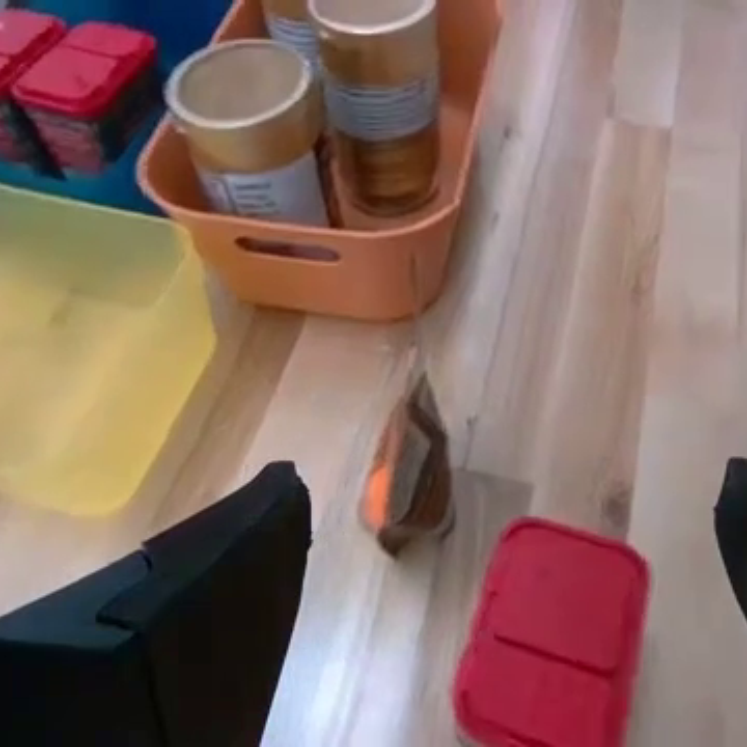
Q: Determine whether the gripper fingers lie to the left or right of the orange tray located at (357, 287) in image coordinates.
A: right
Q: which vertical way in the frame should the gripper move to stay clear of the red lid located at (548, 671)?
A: up
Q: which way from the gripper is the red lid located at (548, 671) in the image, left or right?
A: right
